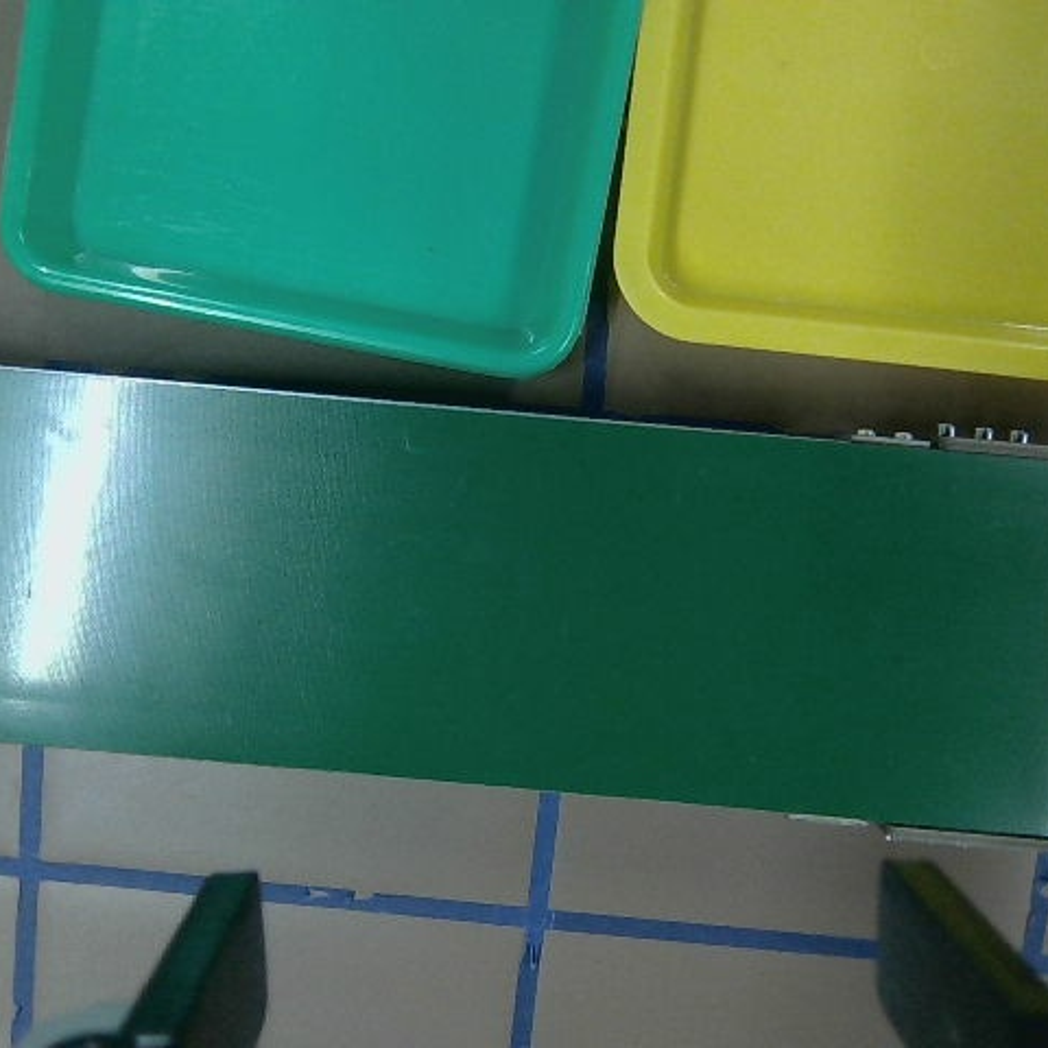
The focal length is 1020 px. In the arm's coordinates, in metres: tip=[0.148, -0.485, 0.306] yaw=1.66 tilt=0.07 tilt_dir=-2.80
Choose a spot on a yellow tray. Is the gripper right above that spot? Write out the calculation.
Yellow tray: pixel (937, 184)
Spot straight below the gripper: (532, 643)
Offset right in the image ≈ 0.181 m
Offset up in the image ≈ 0.190 m
Image right, in the arm's axes = (cos(yaw), sin(yaw)) = (cos(1.66), sin(1.66)) = (-0.089, 0.996)
Image up, in the arm's axes = (-sin(yaw), cos(yaw)) = (-0.996, -0.089)
Move = offset right * image right + offset up * image up = 0.181 * (-0.089, 0.996) + 0.190 * (-0.996, -0.089) = (-0.205, 0.163) m
Target = tip + move = (0.148, -0.485) + (-0.205, 0.163) = (-0.057, -0.322) m
Distance to move = sqrt((-0.205)^2 + 0.163^2) = 0.262 m
Lined up (within 0.02 m)? 0.262 >= 0.02, so no
